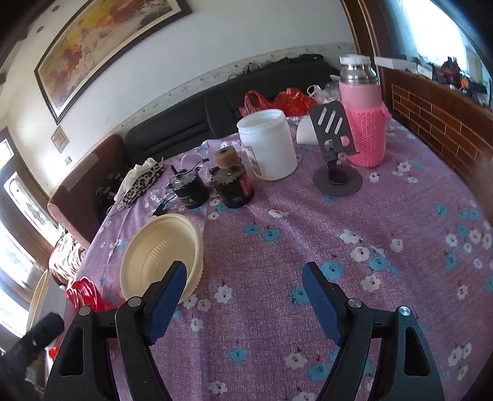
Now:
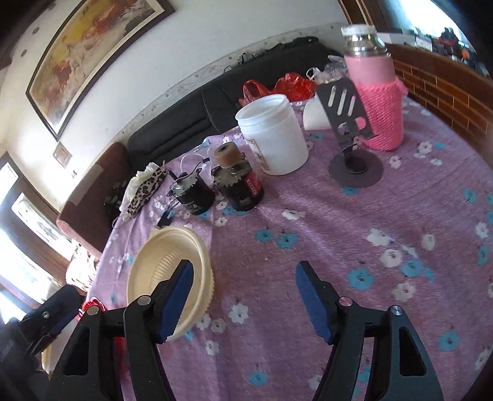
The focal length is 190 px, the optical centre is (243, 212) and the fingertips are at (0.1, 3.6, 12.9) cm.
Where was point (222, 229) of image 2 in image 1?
[214, 222]
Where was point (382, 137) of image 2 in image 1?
[364, 155]
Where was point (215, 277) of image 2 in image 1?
[204, 262]
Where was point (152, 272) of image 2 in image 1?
[145, 257]
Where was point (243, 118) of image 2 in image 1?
[243, 127]
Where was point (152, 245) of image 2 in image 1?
[149, 230]
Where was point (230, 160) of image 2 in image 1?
[229, 162]
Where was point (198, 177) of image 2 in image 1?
[197, 174]
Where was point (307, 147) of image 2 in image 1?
[296, 158]
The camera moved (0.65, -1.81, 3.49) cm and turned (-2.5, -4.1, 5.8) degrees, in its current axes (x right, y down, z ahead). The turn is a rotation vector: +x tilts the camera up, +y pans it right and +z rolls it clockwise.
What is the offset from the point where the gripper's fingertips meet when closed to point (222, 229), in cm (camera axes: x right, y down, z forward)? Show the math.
In image 1: (214, 222)
Lens distortion: small
With the camera's turn undone = (214, 222) rotated by (2.5, 4.1, -5.8) degrees = (229, 216)
Parallax in y = 216 - 229 = -13 px
Pixels from centre = 216 - 212 = 4 px
Depth = (focal length × move down - pixels from centre × move ahead) / parallax = (190 × (-1.81) - 4 × 3.49) / (-13) = (-343.9 - 13.96) / (-13) = -357.86 / (-13) = 27.5 cm
Right of the camera = (x - centre x) × depth / focal length = (222 - 243) × 27.5 / 190 = -3.0 cm
Down from the camera = (y - centre y) × depth / focal length = (229 - 212) × 27.5 / 190 = 2.5 cm
From the fingertips = (right, down, depth) - fingertips = (-3.0, 2.5, 27.5) - (0.1, 3.6, 12.9) = (-3.1, -1.1, 14.6) cm
If I closed now, would that point be between the fingertips? no
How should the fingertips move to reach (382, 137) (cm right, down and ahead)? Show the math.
In image 1: (364, 155)
Lens distortion: too large to triangulate
Depth ≈ 20.0 cm
Right of the camera ≈ 19.9 cm
Down from the camera ≈ -10.8 cm
From the fingertips = (right, down, depth) - fingertips = (19.9, -10.8, 20.0) - (0.1, 3.6, 12.9) = (19.8, -14.4, 7.1) cm
If I closed now, would that point be between the fingertips? no
